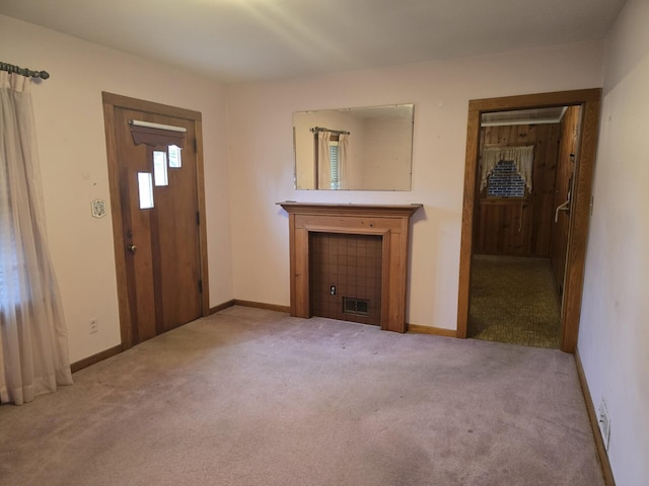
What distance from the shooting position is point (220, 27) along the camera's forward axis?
8.66ft

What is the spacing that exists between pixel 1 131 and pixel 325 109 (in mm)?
2495

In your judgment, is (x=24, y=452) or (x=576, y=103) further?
(x=576, y=103)

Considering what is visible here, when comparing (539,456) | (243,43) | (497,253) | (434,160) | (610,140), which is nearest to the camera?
(539,456)

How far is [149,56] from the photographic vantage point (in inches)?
128

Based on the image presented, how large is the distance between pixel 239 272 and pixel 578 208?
10.7 ft

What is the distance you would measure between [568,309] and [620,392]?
5.12 ft

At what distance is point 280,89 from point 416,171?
159cm

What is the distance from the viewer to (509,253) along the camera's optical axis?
745 centimetres

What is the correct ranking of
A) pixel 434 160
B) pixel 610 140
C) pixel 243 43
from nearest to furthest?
pixel 610 140 < pixel 243 43 < pixel 434 160

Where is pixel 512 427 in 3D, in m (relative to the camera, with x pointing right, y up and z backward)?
(1.05, -1.04, -2.28)

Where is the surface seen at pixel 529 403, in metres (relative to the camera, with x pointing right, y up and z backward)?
(1.28, -1.00, -2.53)

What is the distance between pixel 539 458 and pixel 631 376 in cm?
68

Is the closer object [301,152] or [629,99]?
[629,99]

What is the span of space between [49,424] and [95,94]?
7.34 feet

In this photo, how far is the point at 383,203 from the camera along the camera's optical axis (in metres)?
3.77

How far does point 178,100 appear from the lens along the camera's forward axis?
3.69 meters

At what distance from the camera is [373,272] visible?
3.90m

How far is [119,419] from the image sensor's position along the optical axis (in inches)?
93.1

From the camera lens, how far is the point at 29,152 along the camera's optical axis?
2500 millimetres

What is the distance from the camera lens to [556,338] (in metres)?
3.58

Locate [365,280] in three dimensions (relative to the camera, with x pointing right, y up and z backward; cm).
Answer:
(40, -37, -395)
